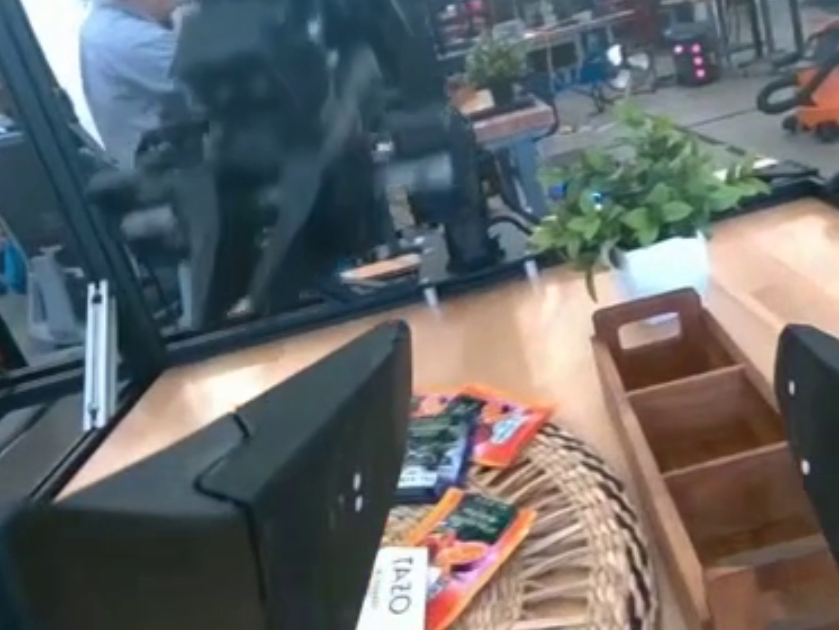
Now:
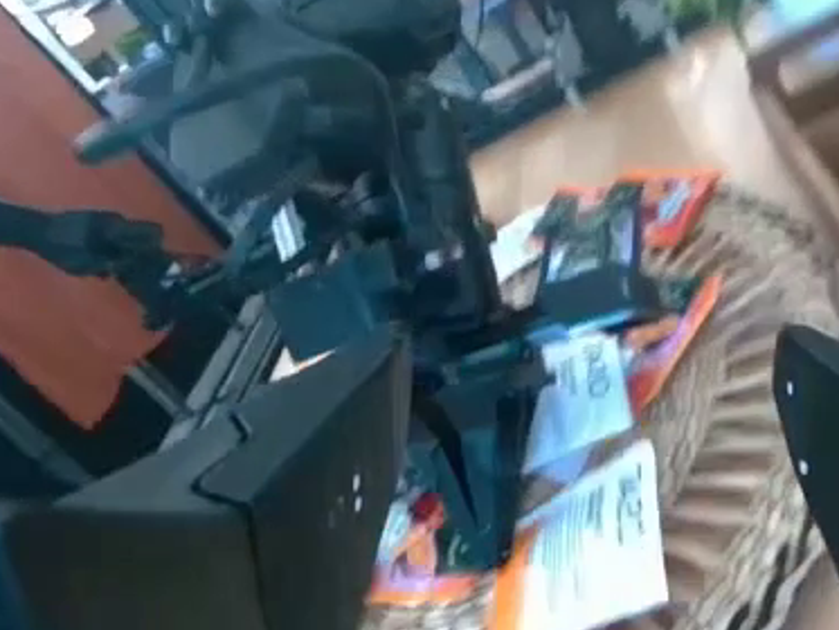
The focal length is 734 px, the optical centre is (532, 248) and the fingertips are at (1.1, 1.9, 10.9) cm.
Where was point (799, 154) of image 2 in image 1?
[622, 413]
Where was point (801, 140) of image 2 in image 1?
[626, 402]
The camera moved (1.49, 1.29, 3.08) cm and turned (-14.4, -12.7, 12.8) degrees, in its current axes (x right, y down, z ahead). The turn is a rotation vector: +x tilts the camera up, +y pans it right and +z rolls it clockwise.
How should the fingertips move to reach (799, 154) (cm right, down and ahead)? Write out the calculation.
Match in image 1: (622, 413)
Lens distortion: small
Without the rotation = (622, 413) rotated by (14.4, 12.7, -12.8) degrees = (806, 187)
Shift in y = 187 - 154 = 33 px
Pixels from centre = 187 - 248 = -61 px
Depth = (focal length * move down - pixels from centre * move ahead) / shift = (734 * 1.29 - (-61) * 3.08) / 33 = (946.86 - (-187.88)) / 33 = 1134.74 / 33 = 34.4 cm
Right of the camera = (x - centre x) * depth / focal length = (799 - 532) * 34.4 / 734 = 12.5 cm
Down from the camera = (y - centre y) * depth / focal length = (154 - 248) * 34.4 / 734 = -4.4 cm
From the fingertips = (right, down, depth) - fingertips = (12.5, -4.4, 34.4) - (1.1, 1.9, 10.9) = (11.4, -6.3, 23.5) cm
Between the fingers? no
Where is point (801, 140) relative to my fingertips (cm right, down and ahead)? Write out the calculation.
Match in image 1: (626, 402)
Lens distortion: small
Without the rotation = (626, 402) rotated by (14.4, 12.7, -12.8) degrees = (808, 175)
Shift in y = 175 - 140 = 35 px
Pixels from centre = 175 - 248 = -73 px
Depth = (focal length * move down - pixels from centre * move ahead) / shift = (734 * 1.29 - (-73) * 3.08) / 35 = (946.86 - (-224.84)) / 35 = 1171.7 / 35 = 33.5 cm
Right of the camera = (x - centre x) * depth / focal length = (801 - 532) * 33.5 / 734 = 12.3 cm
Down from the camera = (y - centre y) * depth / focal length = (140 - 248) * 33.5 / 734 = -4.9 cm
From the fingertips = (right, down, depth) - fingertips = (12.3, -4.9, 33.5) - (1.1, 1.9, 10.9) = (11.2, -6.8, 22.6) cm
Between the fingers? no
